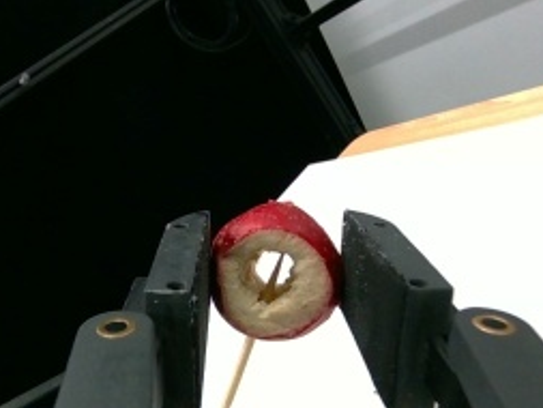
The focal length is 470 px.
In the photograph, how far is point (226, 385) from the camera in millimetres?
330

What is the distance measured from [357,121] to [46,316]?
1.069 metres

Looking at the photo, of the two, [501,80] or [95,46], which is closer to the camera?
[95,46]

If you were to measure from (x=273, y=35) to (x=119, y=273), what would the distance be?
0.815 m

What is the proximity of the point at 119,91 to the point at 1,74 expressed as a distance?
0.978 ft

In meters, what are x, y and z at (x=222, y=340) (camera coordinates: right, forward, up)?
(-0.042, 0.387, -0.115)

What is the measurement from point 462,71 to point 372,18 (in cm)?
35.6

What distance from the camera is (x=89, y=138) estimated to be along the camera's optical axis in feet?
4.082

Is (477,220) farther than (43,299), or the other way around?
(43,299)

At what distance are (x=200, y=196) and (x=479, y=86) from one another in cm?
94.0

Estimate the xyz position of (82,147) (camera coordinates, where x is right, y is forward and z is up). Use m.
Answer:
(-0.512, 1.234, 0.154)

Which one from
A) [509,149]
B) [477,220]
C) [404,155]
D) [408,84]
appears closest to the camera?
[477,220]

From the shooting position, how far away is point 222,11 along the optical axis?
4.785ft

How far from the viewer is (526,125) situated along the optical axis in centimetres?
38.5

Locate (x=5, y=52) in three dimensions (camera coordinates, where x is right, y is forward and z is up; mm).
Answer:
(-670, 1137, 382)

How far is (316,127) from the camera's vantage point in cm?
153.7

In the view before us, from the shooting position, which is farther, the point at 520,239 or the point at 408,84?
the point at 408,84

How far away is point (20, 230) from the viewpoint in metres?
1.143

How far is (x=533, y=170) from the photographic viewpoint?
13.01 inches

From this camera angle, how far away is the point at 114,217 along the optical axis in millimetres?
1271

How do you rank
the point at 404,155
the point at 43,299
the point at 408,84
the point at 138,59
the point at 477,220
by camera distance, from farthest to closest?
1. the point at 408,84
2. the point at 138,59
3. the point at 43,299
4. the point at 404,155
5. the point at 477,220

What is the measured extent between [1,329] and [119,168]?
51.4 centimetres

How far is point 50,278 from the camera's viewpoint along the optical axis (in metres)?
1.177
